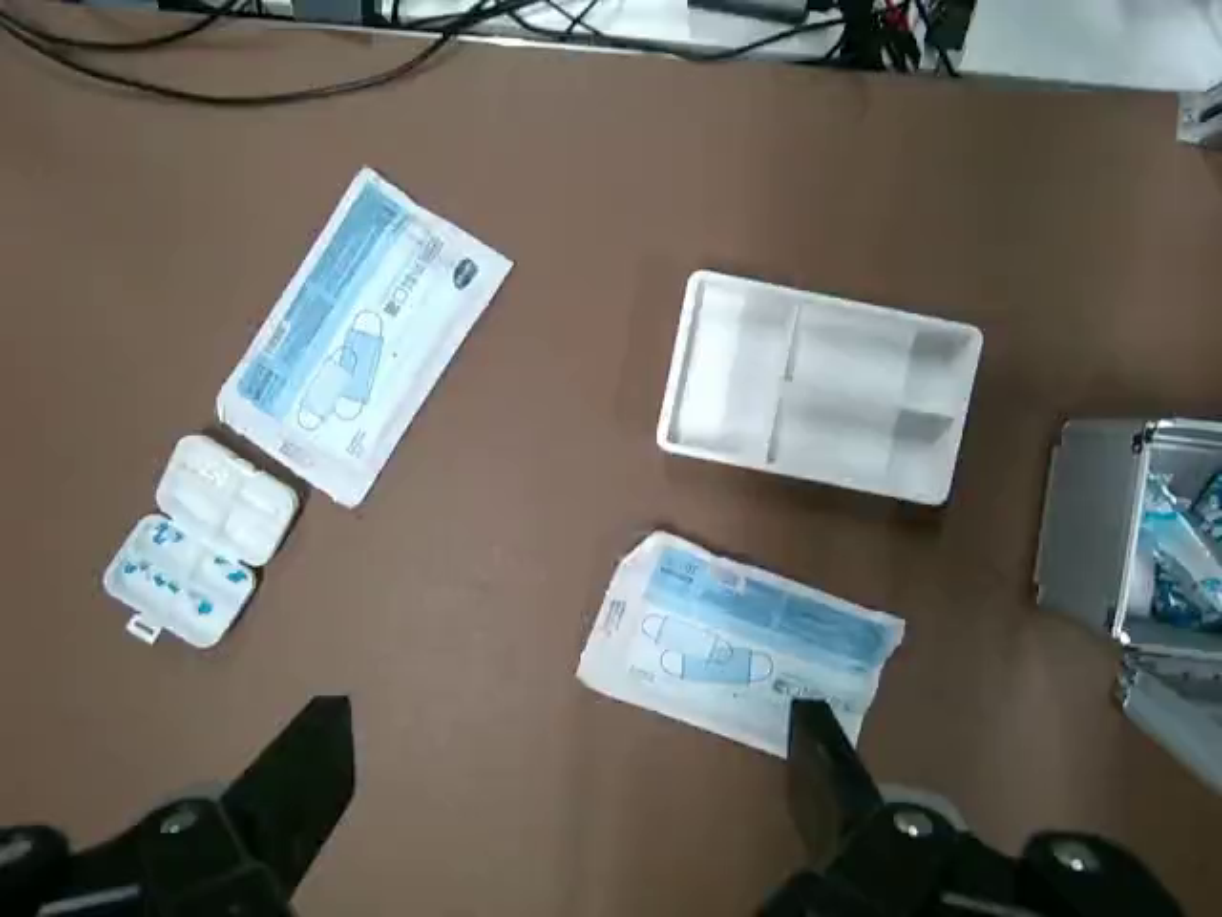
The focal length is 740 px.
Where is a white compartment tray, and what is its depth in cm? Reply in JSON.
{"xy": [795, 383], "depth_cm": 60.6}
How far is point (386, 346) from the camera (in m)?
0.611
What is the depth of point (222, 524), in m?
0.619
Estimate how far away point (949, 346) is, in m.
0.591
